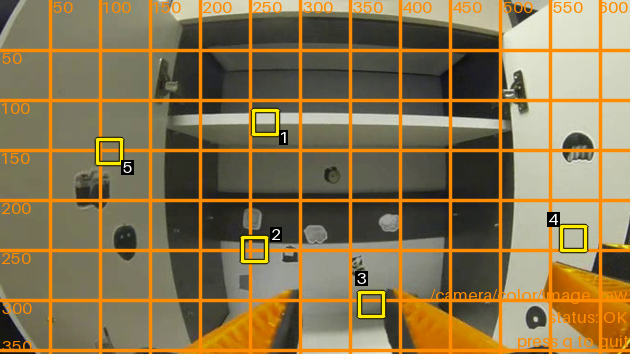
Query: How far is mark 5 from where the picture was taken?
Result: around 247 mm
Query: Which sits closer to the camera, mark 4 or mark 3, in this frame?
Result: mark 4
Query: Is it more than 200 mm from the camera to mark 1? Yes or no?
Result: yes
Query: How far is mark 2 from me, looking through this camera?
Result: around 631 mm
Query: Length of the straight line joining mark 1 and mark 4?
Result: around 383 mm
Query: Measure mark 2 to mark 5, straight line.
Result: around 441 mm
